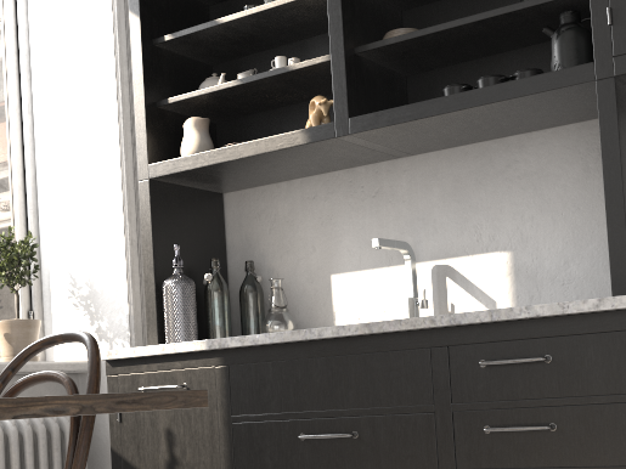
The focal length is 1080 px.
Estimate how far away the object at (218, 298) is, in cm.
367.2
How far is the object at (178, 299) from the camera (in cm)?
361.0
